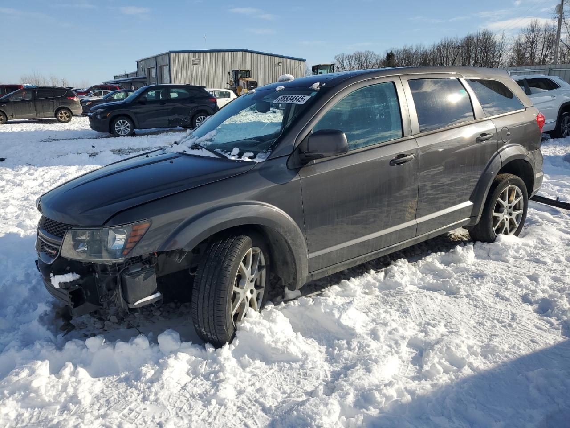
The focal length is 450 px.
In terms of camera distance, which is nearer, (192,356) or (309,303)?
(192,356)

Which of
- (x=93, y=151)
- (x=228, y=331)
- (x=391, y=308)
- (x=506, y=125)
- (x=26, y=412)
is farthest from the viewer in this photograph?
(x=93, y=151)

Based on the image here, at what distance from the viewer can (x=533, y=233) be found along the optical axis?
4945 mm

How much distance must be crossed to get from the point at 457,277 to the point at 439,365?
54.4 inches

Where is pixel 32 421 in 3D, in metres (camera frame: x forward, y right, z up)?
(2.40, -1.35, -1.10)

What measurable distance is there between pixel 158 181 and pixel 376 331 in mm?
1790

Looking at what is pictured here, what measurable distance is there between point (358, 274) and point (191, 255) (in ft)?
5.74

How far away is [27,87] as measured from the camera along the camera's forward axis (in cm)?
1989

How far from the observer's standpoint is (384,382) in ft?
8.50

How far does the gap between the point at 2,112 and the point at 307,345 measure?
2106cm

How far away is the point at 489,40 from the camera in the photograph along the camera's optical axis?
5112 cm

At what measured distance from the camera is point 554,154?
998 centimetres

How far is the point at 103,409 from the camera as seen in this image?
247 centimetres

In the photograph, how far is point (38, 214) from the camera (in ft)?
19.0

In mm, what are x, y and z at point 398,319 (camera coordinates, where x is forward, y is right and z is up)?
(3271, 828, -770)

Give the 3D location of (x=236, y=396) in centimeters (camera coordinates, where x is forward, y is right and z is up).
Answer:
(255, -27, -103)

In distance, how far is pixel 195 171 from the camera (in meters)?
3.06

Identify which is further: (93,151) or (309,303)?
(93,151)

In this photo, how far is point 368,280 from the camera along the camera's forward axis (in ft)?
13.0

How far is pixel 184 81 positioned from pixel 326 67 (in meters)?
14.4

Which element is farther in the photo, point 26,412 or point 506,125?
point 506,125

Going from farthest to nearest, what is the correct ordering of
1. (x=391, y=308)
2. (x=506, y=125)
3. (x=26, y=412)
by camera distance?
(x=506, y=125)
(x=391, y=308)
(x=26, y=412)

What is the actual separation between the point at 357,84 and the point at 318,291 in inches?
68.4
